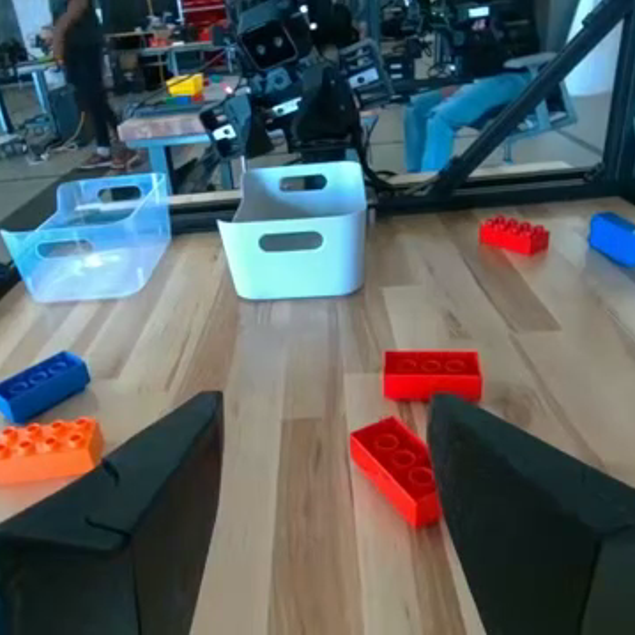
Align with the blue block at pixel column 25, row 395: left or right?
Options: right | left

left

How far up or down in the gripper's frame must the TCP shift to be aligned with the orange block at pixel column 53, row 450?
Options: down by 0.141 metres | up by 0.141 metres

down by 0.141 metres

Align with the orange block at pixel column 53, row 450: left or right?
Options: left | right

left

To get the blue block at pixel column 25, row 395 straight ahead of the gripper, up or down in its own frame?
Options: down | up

down

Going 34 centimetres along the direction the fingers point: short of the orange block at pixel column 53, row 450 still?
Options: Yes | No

No

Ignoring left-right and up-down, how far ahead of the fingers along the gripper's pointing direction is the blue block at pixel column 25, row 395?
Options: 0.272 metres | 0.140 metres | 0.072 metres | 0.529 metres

0.272 metres

